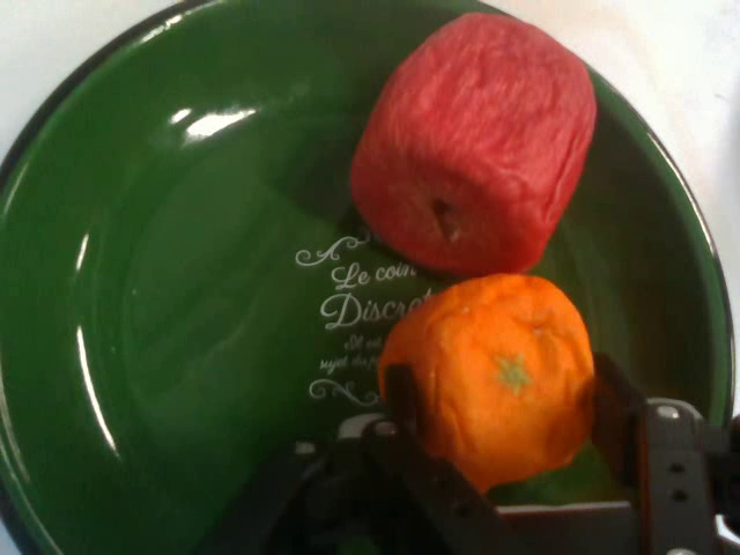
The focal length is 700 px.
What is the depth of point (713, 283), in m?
0.225
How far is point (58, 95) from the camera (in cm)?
21.2
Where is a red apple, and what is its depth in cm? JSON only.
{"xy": [474, 139], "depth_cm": 18.9}
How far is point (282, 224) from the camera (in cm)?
23.8
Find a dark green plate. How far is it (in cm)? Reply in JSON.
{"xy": [174, 289], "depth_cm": 22.4}
